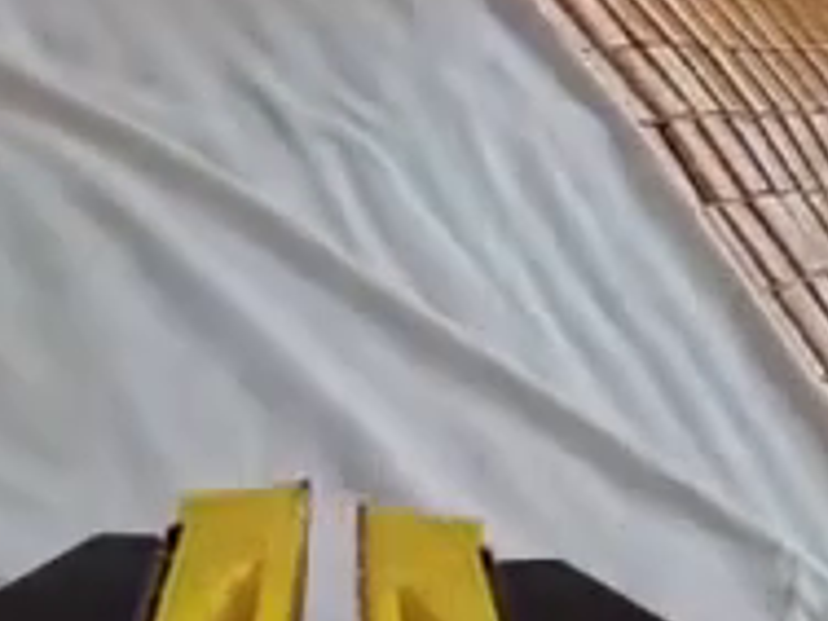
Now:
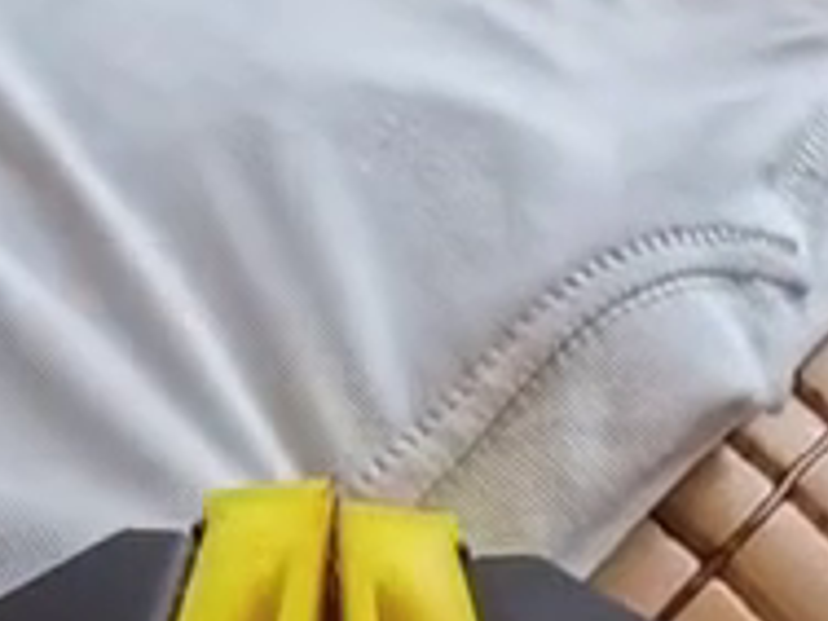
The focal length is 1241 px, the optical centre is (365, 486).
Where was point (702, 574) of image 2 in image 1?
out of view
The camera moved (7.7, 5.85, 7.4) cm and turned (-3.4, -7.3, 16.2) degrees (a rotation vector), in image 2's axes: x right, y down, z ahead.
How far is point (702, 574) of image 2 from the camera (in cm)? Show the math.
Match in image 1: out of view, so can't triangulate
Depth by eye ≈ 19.5 cm
